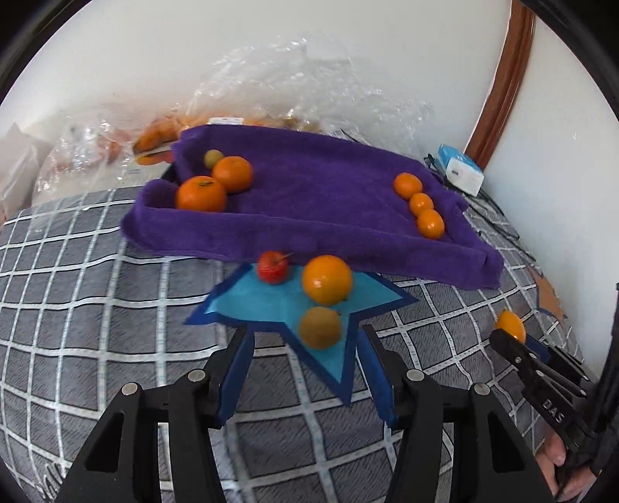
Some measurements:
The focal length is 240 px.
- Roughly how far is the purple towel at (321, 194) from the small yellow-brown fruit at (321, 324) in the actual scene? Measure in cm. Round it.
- About 16 centimetres apart.
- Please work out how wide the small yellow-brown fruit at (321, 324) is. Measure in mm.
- About 25 millimetres across.
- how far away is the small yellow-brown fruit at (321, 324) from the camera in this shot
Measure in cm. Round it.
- That's 13 centimetres.
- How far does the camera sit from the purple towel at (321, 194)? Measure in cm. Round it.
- Looks like 25 centimetres.
